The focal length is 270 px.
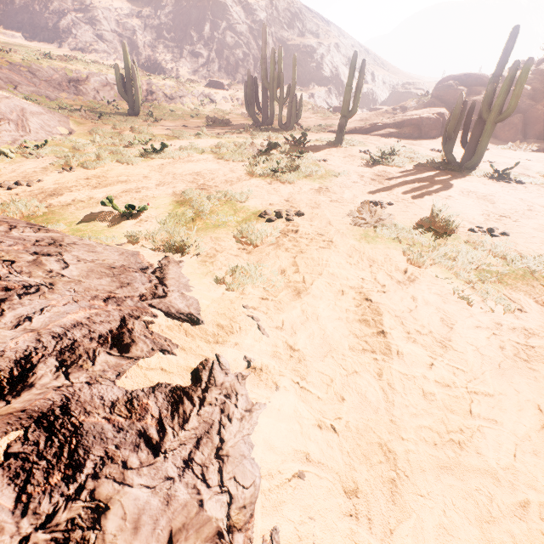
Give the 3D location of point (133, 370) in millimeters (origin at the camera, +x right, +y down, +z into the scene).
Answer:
(-749, 532, 1475)

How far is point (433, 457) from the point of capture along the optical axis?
5.71 ft

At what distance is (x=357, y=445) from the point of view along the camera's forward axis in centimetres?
169

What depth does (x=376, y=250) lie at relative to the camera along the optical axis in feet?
13.9

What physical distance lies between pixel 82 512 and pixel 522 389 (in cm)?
299

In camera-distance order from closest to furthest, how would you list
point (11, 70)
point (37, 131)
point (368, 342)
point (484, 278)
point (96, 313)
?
point (96, 313), point (368, 342), point (484, 278), point (37, 131), point (11, 70)

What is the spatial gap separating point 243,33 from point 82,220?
178ft

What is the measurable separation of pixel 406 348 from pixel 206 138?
13.4m

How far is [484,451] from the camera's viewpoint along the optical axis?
1.80 m

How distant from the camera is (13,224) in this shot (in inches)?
87.7

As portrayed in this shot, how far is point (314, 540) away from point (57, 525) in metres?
1.05

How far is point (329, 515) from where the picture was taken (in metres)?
1.34

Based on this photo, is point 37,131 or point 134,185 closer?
point 134,185

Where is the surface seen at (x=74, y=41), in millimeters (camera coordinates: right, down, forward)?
(-27519, -32135, 37875)

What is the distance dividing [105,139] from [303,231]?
39.2ft

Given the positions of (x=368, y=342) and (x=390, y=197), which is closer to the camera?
(x=368, y=342)

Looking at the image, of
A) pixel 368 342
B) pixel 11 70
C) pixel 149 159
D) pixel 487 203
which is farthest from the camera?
pixel 11 70

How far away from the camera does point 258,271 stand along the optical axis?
3457 mm

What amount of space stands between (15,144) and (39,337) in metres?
12.3

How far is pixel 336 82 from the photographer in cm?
4216

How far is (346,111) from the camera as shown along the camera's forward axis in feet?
39.4

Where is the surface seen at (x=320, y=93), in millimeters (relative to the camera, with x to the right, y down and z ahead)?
(7167, -26703, 40594)

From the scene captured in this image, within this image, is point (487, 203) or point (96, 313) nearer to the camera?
point (96, 313)
